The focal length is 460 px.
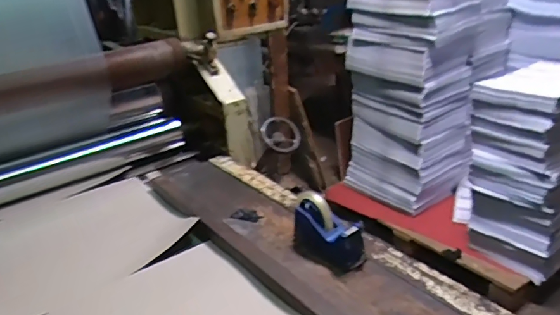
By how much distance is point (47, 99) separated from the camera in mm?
1228

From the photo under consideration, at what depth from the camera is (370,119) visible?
2.378m

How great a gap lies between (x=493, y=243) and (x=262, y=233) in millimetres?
1287

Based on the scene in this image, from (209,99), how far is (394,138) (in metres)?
1.160

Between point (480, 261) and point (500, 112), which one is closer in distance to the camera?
point (500, 112)

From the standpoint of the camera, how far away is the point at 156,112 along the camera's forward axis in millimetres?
1603

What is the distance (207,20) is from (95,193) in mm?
635

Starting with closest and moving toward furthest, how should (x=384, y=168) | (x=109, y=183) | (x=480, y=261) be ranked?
(x=109, y=183) → (x=480, y=261) → (x=384, y=168)

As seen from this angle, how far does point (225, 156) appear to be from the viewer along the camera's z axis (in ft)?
4.737

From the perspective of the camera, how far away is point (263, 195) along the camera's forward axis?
1211 millimetres

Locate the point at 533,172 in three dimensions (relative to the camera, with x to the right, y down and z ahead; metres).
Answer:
(0.925, 0.054, 1.697)

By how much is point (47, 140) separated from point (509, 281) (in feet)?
5.804

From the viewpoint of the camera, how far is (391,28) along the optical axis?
81.48 inches

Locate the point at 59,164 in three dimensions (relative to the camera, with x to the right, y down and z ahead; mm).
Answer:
(-669, 22, 1406)

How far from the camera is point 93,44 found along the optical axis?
1254mm

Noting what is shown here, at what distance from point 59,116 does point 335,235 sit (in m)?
0.854

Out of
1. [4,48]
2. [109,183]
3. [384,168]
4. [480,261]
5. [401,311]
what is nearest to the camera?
[401,311]

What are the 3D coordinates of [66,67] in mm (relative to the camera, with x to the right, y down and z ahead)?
(-554, -234, 1204)

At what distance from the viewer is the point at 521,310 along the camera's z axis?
183.2cm

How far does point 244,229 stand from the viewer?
104.4 cm

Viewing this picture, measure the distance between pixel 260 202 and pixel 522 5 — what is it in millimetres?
1928

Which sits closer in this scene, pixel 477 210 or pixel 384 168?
pixel 477 210

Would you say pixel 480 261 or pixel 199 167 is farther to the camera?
pixel 480 261
